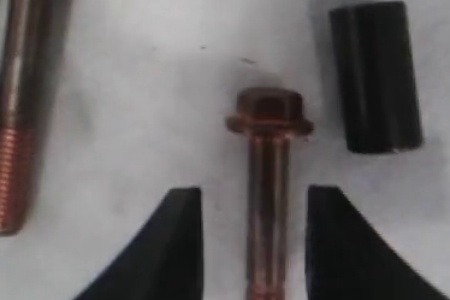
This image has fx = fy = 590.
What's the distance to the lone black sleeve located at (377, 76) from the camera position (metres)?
0.131 m
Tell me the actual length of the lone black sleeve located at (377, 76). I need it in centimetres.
3.3 cm
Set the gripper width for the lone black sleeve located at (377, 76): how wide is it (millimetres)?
17 mm
